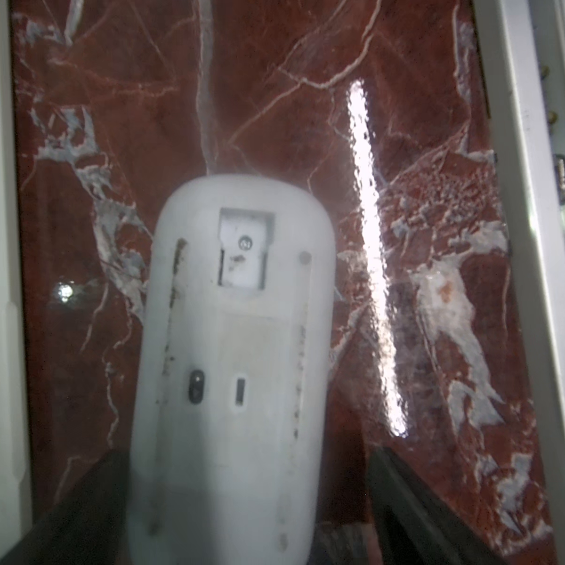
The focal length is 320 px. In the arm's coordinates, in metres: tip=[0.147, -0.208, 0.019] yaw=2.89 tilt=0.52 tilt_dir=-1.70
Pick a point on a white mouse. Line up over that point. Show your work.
White mouse: pixel (230, 401)
Spot straight below the gripper: (247, 459)
Error right in the image ≈ -0.003 m
Error up in the image ≈ 0.021 m
Image right, in the arm's axes = (cos(yaw), sin(yaw)) = (cos(2.89), sin(2.89)) = (-0.969, 0.249)
Image up, in the arm's axes = (-sin(yaw), cos(yaw)) = (-0.249, -0.969)
Move = error right * image right + error up * image up = -0.003 * (-0.969, 0.249) + 0.021 * (-0.249, -0.969) = (-0.002, -0.021) m
New position = tip + move = (0.147, -0.208) + (-0.002, -0.021) = (0.145, -0.229) m
Distance to move = sqrt((-0.002)^2 + (-0.021)^2) = 0.021 m
Lined up before moving (within 0.02 m)? 0.021 >= 0.02, so no
